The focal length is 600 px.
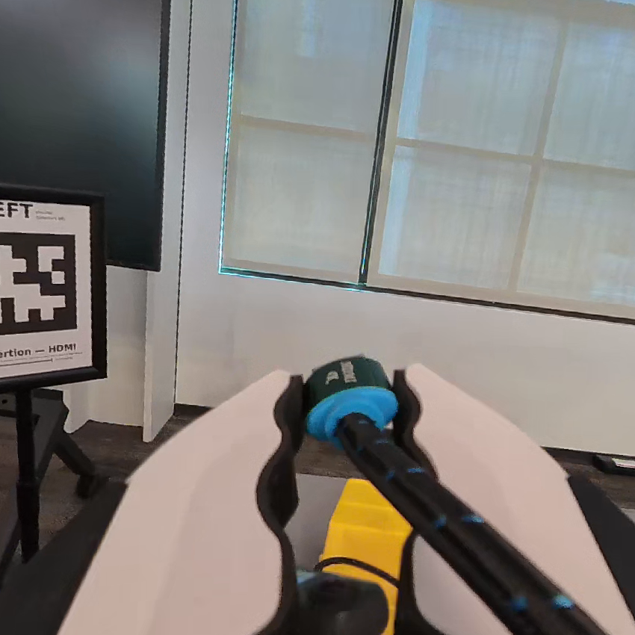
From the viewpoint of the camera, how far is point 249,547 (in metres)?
0.079

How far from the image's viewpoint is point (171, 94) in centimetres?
271.3

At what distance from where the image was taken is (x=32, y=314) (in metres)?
0.970

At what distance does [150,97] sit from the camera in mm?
1503

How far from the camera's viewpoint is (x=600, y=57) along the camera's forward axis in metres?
2.901

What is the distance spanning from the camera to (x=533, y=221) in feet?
9.872

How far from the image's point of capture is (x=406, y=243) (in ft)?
10.034

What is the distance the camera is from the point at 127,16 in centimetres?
148.2
